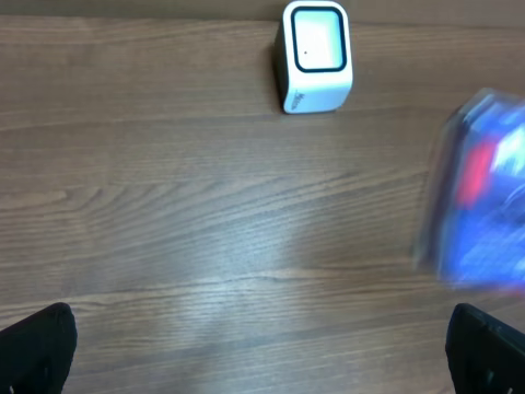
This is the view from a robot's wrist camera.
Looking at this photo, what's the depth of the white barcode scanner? approx. 45.0 cm
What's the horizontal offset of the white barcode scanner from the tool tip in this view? 7.3 cm to the right
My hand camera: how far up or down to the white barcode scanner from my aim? 5.6 cm up
